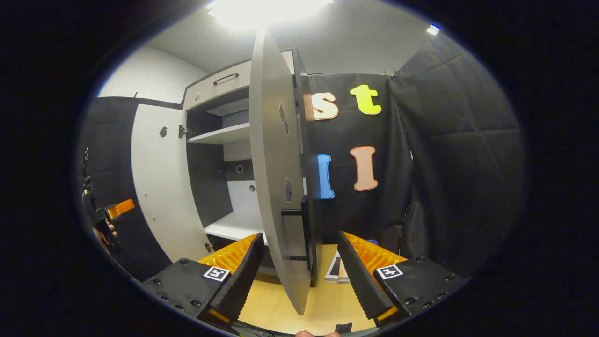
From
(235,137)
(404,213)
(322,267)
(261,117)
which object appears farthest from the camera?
(404,213)

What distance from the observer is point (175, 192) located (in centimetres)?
39.8

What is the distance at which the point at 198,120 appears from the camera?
0.502 m

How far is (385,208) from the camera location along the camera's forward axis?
0.867 m

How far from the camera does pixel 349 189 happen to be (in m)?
0.894

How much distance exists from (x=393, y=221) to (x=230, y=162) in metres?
1.069

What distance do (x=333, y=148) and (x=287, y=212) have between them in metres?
0.781

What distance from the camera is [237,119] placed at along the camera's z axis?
1.925 feet

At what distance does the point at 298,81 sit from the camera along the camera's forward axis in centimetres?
34.4

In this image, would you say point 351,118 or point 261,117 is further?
point 351,118

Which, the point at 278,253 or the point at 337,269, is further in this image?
the point at 337,269

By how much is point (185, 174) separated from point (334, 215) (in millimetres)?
860

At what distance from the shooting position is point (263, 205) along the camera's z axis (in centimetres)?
14.6

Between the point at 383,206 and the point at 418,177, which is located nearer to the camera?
the point at 418,177

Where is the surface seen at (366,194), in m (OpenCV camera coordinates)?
(0.414, 0.161, 0.888)

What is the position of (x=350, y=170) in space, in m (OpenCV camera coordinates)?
(0.300, -0.008, 0.887)

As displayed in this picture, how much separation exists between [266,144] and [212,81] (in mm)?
540

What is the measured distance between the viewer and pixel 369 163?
34.28 inches

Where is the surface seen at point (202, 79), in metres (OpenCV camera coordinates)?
(-0.412, -0.436, 0.412)

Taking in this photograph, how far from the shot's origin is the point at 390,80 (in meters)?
0.784

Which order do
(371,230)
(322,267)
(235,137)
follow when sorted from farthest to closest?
(371,230), (322,267), (235,137)

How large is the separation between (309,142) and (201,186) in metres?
0.497

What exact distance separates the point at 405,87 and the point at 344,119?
50.3 cm
